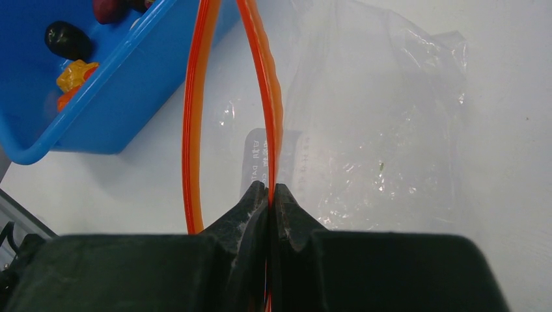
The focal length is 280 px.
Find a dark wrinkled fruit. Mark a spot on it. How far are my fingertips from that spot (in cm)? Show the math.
Where the fingertips would meet: pixel (269, 189), depth ≈ 14.9 cm
Dark wrinkled fruit: pixel (68, 41), depth ≈ 46.8 cm
Ahead = object depth − fingertip depth = 46.8 − 14.9 = 31.9 cm
Right of the fingertips ≈ -34.4 cm
Down from the fingertips ≈ -20.9 cm
Total distance = √(ahead² + right² + down²) = √(31.9² + (-34.4)² + (-20.9)²) = 51.4 cm
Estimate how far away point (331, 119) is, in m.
0.335
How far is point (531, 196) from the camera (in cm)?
25.8
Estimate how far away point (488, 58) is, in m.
0.294
